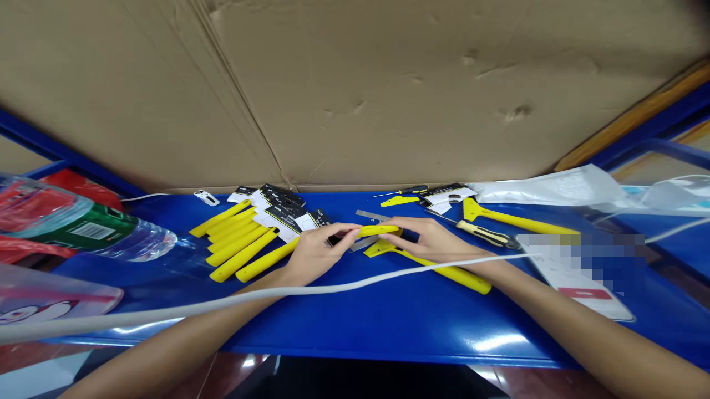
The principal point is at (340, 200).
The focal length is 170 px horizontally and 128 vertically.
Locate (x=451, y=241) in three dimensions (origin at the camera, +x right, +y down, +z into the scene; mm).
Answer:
(167, 82, 264)

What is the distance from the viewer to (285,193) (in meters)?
0.46

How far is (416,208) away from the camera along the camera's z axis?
1.388 feet

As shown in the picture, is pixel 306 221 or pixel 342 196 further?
pixel 342 196

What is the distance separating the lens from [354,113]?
286 millimetres

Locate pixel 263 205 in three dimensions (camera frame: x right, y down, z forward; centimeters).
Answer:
(-17.4, 1.6, 39.4)

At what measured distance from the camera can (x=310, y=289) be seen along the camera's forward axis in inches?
3.89

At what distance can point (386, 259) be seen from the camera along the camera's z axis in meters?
0.33

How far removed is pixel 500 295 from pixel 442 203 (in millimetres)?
234

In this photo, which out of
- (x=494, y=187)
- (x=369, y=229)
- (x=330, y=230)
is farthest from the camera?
(x=494, y=187)

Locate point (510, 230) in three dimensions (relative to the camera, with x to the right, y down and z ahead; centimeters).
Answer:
(33.9, 8.0, 34.9)

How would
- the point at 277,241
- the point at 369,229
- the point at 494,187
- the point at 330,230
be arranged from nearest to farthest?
the point at 330,230
the point at 369,229
the point at 277,241
the point at 494,187

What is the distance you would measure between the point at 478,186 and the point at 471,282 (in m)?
0.31

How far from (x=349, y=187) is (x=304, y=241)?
266mm

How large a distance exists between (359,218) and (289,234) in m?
0.16

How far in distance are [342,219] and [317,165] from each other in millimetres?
172

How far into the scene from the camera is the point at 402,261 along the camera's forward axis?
321 mm

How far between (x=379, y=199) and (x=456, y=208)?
178 millimetres

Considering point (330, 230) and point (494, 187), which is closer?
point (330, 230)

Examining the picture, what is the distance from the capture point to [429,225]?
267mm

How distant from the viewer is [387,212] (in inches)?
16.48

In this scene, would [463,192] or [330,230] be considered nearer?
[330,230]

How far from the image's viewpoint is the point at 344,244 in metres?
0.28
